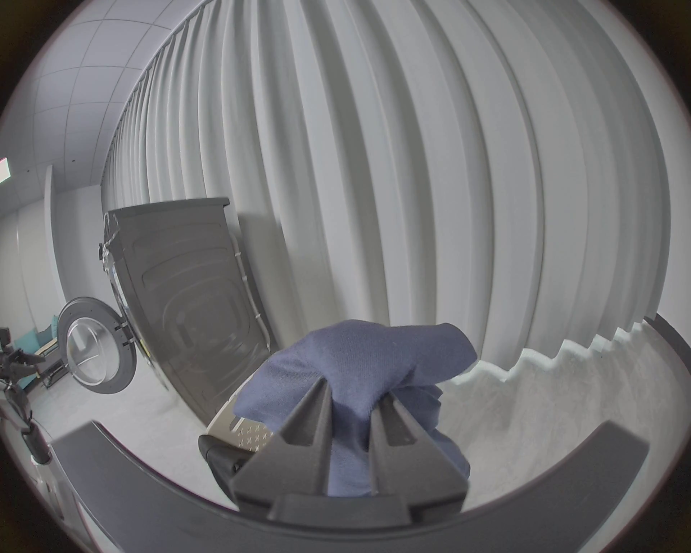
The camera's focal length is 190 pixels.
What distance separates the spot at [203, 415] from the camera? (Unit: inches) 16.1 in
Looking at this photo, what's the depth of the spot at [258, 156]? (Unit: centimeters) 67.7 cm
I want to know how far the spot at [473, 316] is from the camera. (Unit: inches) 22.5 in
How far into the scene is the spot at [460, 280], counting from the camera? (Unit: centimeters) 56.0 cm
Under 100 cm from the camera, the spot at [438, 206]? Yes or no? Yes
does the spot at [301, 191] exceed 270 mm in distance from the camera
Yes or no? Yes
